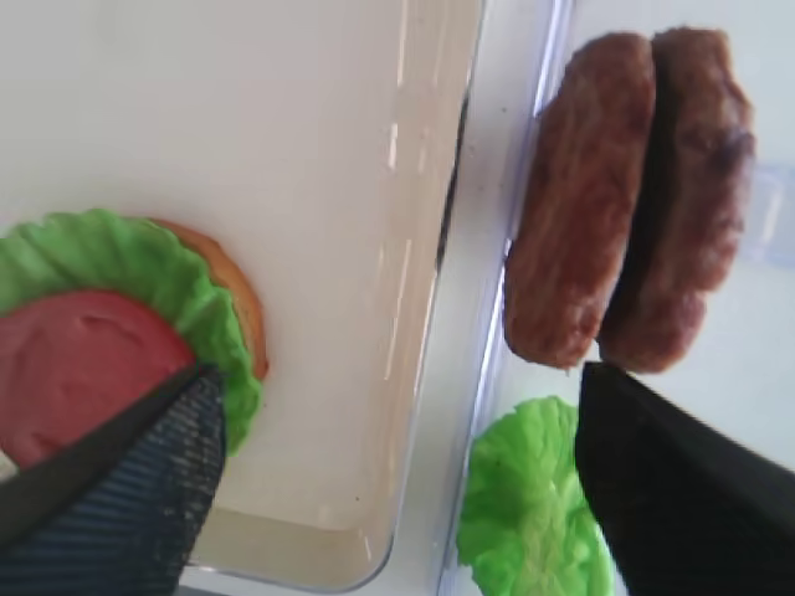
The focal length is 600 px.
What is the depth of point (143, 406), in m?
0.098
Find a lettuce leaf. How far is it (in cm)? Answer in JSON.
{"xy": [531, 540], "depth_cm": 22.3}
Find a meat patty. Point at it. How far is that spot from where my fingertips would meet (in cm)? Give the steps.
Where the fingertips would meet: pixel (398, 402), depth ~ 12.2 cm
Meat patty: pixel (569, 245), depth ~ 13.7 cm
Forward = object depth - fingertip depth = 13.7 - 12.2 = 1.5 cm
Right of the fingertips ~ 3.9 cm
Down from the fingertips ~ -3.3 cm
Total distance = sqrt(forward**2 + right**2 + down**2) = sqrt(1.5**2 + 3.9**2 + (-3.3)**2) = 5.3 cm
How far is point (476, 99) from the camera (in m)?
0.217
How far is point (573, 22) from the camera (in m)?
0.207
